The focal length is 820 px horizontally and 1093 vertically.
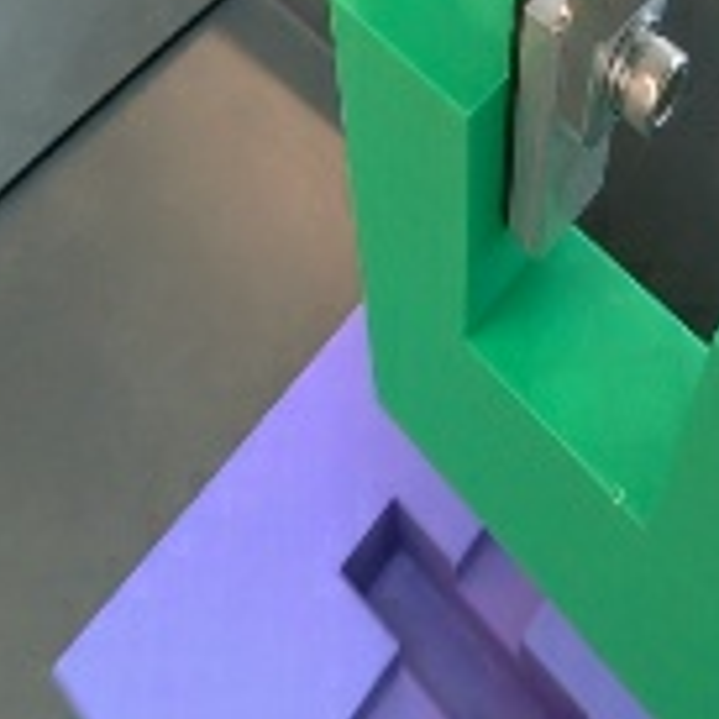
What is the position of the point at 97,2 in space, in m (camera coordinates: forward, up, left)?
(0.518, 0.168, 0.164)

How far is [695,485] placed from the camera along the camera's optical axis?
0.402 ft

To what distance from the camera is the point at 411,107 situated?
5.17 inches

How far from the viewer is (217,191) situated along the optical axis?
0.494 metres

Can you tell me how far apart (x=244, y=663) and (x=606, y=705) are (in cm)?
14.2

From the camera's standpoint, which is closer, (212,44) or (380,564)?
(380,564)

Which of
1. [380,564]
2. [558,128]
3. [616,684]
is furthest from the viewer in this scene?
[380,564]

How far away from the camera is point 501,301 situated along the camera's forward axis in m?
0.161

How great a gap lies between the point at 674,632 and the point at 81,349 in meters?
0.374

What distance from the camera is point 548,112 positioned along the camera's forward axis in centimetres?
11.8

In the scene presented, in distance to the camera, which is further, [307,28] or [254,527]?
[307,28]

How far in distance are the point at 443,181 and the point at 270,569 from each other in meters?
0.234

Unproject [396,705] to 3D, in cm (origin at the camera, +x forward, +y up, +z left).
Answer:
(34.0, -10.6, -1.6)

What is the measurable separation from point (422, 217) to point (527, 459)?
4.4 cm

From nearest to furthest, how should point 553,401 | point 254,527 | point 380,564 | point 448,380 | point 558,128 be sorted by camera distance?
point 558,128 < point 553,401 < point 448,380 < point 254,527 < point 380,564

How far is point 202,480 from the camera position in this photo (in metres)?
0.423

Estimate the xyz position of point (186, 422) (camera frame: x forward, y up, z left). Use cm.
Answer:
(43.6, -2.4, 8.9)

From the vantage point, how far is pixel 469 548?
344 millimetres

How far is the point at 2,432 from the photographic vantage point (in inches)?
17.44

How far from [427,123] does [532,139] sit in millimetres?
17

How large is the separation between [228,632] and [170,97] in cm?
28.9

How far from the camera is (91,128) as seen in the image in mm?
521

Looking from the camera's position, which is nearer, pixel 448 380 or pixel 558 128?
pixel 558 128
